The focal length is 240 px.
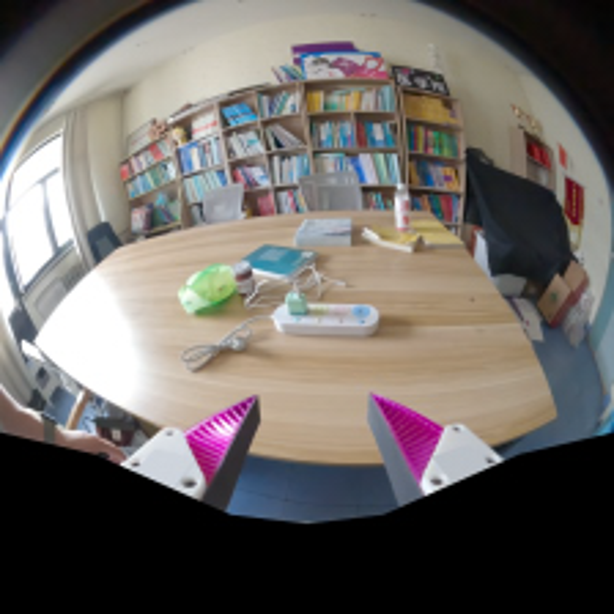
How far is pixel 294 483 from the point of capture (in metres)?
0.916

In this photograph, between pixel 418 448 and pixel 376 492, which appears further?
pixel 376 492

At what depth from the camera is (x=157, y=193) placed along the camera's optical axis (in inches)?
86.20

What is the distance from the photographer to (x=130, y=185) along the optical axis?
6.812 feet

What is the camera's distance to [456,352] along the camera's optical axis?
42.2cm

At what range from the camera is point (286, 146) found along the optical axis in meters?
1.781

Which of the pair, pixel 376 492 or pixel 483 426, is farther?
pixel 376 492

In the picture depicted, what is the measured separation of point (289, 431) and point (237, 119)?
2.424 m

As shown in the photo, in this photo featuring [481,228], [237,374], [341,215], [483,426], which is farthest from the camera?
[481,228]

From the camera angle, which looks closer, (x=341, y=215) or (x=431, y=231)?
(x=431, y=231)

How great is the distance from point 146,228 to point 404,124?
9.549 ft

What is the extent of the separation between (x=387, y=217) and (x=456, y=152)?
152.2 cm

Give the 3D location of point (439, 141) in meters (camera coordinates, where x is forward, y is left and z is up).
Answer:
(1.540, -1.224, 1.530)

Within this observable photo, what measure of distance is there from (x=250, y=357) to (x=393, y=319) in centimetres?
32.8

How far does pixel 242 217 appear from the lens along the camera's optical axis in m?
2.059

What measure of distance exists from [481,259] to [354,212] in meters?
1.592

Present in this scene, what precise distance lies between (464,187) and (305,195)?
1549 mm

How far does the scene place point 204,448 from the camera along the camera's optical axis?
0.282 feet

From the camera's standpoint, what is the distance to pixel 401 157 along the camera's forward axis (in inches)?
67.24

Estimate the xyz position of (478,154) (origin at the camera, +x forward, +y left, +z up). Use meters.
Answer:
(1.491, -1.677, 1.490)

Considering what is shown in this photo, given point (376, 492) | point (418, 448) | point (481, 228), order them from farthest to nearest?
point (481, 228) → point (376, 492) → point (418, 448)

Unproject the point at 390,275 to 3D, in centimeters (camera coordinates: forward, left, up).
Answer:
(67.0, -24.3, 9.1)

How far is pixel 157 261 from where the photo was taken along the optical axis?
3.396 ft
